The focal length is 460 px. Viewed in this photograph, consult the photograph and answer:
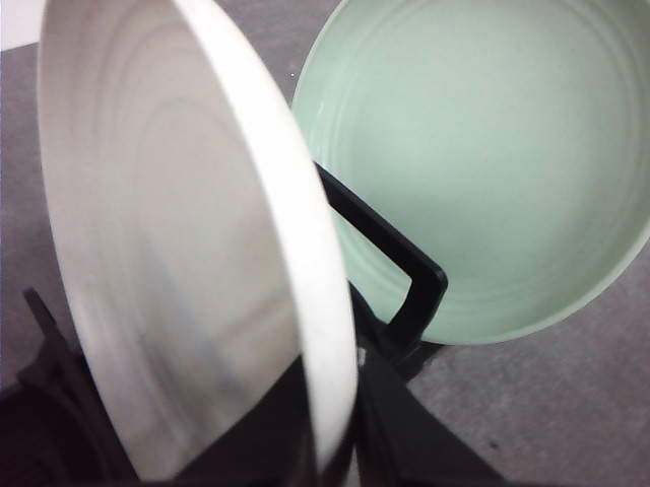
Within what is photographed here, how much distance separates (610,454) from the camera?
23.5 centimetres

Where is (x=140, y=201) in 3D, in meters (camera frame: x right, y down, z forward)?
(-0.082, -0.017, 0.192)

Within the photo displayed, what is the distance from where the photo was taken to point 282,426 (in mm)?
82

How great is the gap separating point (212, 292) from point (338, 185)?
10.5 cm

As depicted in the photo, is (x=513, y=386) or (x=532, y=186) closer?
(x=532, y=186)

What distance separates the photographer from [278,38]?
0.483 metres

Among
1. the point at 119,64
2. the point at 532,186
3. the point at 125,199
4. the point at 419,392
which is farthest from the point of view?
the point at 419,392

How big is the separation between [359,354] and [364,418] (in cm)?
2.1

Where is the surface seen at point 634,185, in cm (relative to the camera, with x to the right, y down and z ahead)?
(12.1, -2.4, 18.9)

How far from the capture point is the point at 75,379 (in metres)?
0.181

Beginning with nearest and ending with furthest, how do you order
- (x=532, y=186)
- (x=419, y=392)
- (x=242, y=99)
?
1. (x=242, y=99)
2. (x=532, y=186)
3. (x=419, y=392)

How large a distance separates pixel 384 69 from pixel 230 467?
246 mm

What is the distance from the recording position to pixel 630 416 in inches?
9.75

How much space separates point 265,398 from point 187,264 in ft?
0.304

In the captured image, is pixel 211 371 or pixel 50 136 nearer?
pixel 211 371

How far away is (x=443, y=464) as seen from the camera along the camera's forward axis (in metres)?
0.072

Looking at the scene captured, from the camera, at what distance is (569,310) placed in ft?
0.652

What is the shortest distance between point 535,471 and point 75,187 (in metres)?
0.264

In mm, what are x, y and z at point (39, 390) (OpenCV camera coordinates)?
(-144, 71, 222)

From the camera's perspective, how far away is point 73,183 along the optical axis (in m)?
0.225

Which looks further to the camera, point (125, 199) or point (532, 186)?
point (532, 186)

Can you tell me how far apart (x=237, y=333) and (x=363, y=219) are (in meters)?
0.099

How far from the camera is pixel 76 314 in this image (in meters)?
0.224
